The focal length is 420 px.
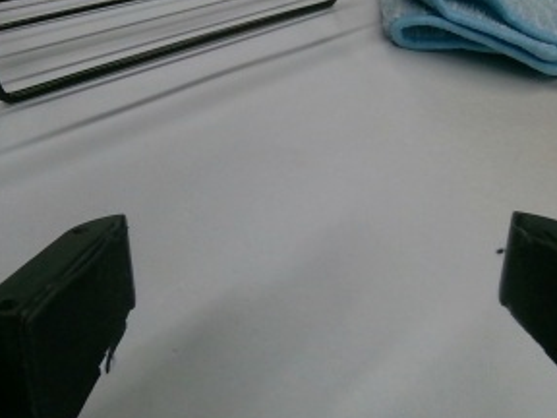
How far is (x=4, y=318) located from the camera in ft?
0.19

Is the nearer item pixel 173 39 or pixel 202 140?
pixel 202 140

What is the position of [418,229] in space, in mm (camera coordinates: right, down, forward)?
(57, 8, 172)

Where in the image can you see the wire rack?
(103, 22)

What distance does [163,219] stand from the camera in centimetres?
15.5

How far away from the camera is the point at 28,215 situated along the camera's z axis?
147 mm

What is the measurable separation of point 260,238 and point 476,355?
0.09 metres

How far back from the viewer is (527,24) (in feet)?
0.76

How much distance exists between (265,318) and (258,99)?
11.0 centimetres

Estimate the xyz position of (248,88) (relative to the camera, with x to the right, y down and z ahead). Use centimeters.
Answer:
(-1.5, -6.0, 20.7)

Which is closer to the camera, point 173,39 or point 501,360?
point 501,360

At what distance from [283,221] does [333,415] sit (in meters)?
0.07

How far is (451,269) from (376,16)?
0.18 metres

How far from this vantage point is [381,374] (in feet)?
0.44

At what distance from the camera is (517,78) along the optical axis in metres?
0.25

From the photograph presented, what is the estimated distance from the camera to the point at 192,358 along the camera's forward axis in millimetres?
128

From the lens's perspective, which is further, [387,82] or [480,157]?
[387,82]

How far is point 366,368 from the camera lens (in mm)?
135
